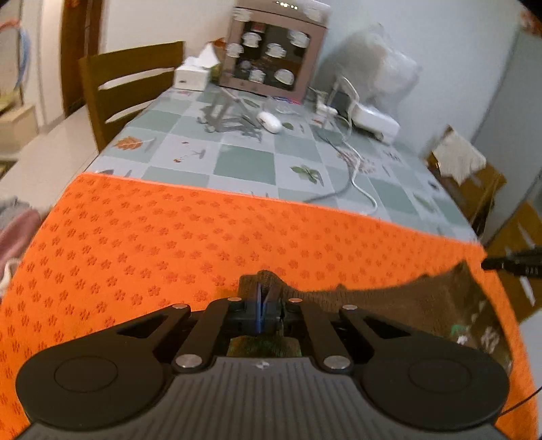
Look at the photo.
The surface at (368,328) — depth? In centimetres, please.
7.6

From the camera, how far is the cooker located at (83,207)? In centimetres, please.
no cooker visible

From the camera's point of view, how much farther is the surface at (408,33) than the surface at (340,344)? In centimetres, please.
61.2

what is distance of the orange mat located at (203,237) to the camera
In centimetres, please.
27.4

